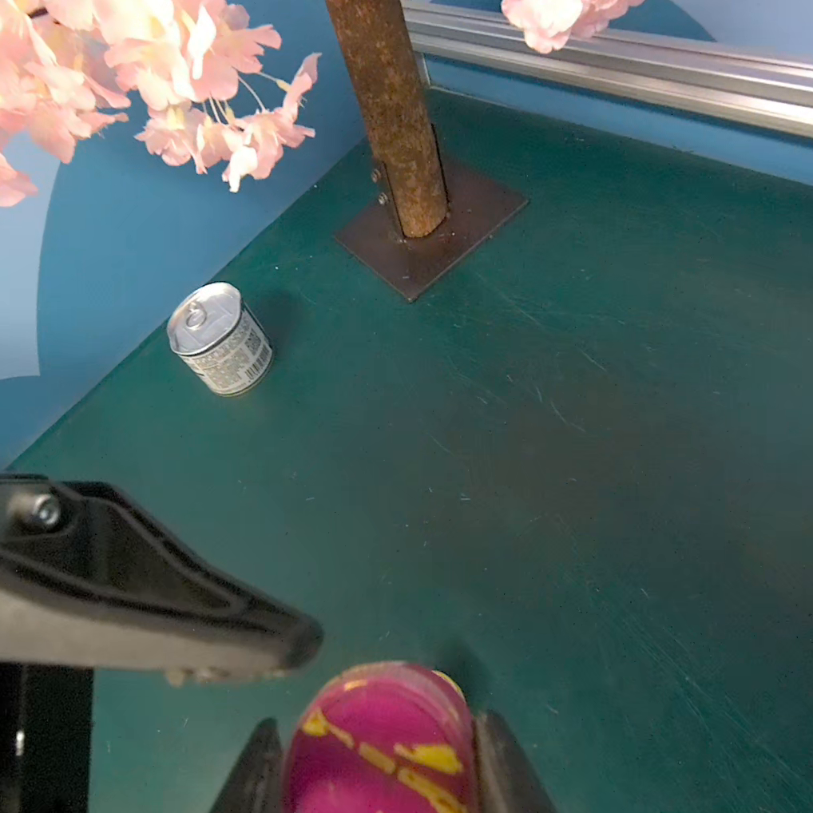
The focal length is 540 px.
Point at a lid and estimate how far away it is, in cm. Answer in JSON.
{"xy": [204, 317], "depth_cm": 48.2}
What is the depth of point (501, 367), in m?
0.425
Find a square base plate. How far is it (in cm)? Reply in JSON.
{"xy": [412, 264], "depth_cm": 51.1}
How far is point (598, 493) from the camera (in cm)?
35.2
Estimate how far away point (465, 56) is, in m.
0.546
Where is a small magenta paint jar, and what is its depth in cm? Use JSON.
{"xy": [380, 787], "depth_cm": 8.3}
